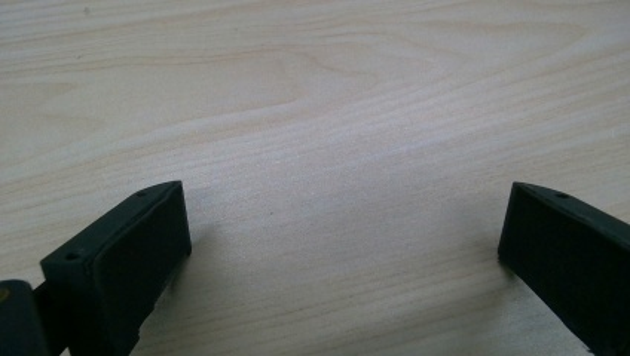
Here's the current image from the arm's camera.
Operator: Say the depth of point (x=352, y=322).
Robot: About 9.0 centimetres.
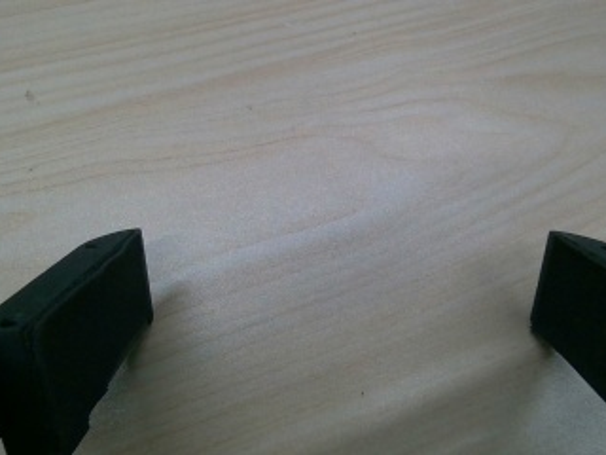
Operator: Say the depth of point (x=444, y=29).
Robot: About 14.4 centimetres.
